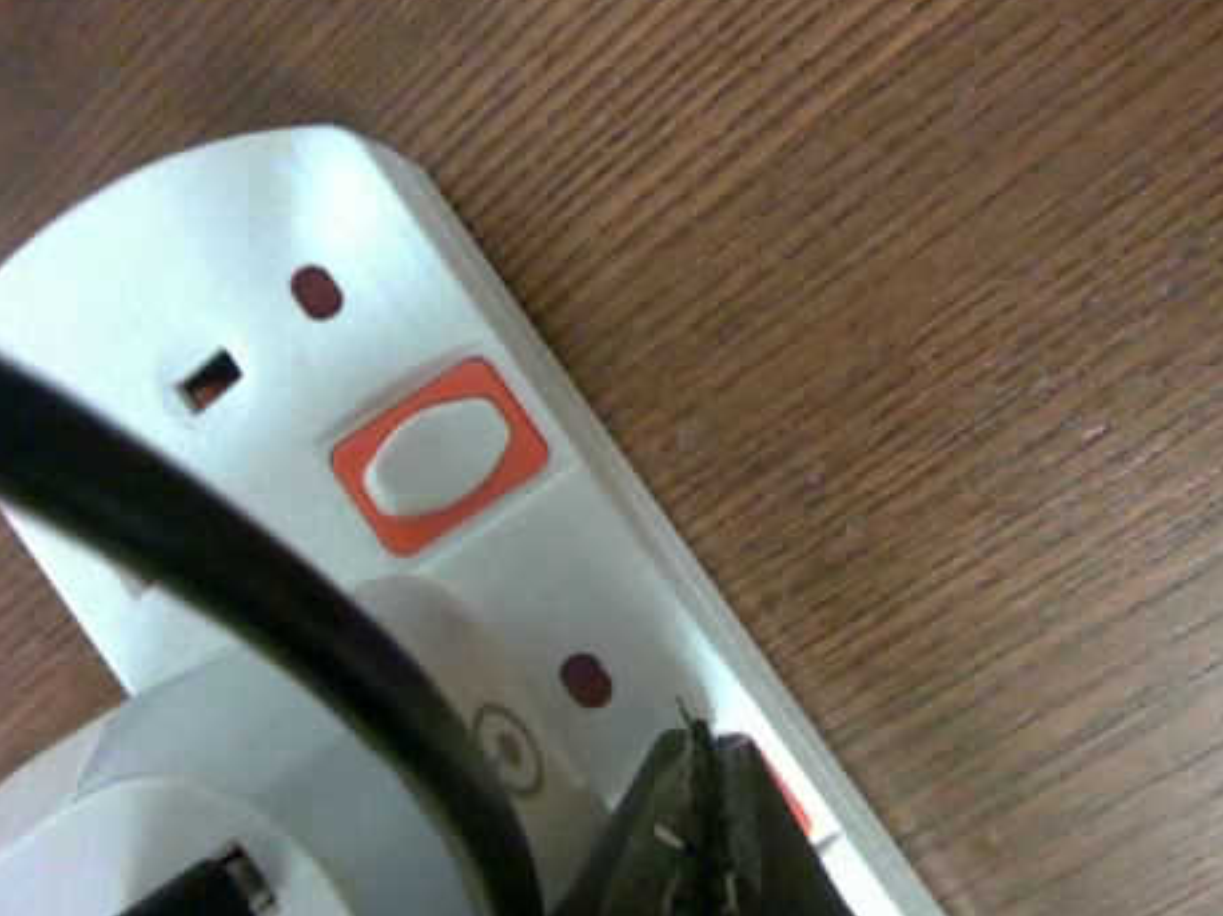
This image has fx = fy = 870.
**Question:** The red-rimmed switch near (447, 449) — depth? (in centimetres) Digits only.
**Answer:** 10.0

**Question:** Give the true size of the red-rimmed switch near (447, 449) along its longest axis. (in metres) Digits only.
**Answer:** 0.022

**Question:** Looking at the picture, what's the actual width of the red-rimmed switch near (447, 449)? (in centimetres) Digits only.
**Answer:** 1.5

